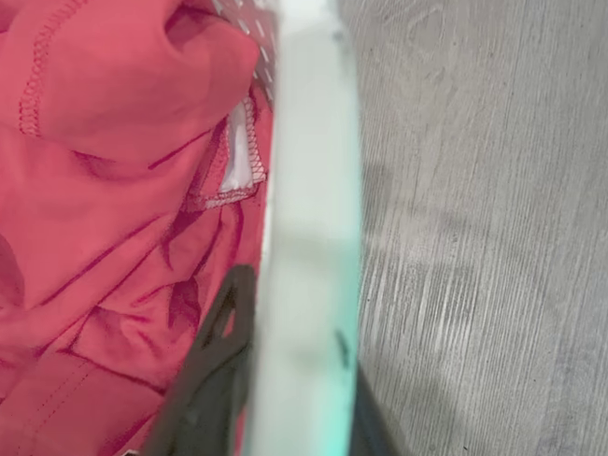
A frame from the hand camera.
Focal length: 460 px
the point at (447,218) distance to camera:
373 millimetres
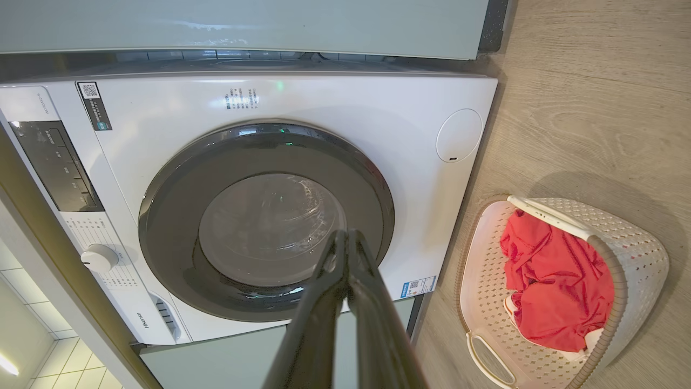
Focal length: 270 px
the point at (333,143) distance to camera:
444 millimetres
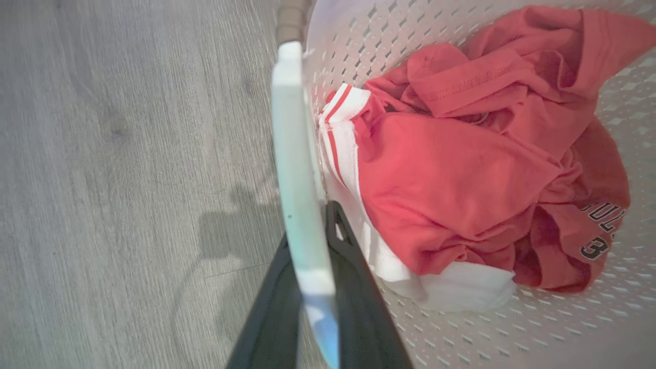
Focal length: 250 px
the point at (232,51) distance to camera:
264 millimetres
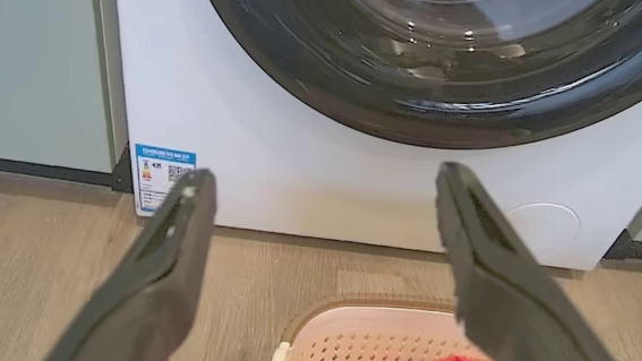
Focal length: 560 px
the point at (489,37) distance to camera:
501 millimetres
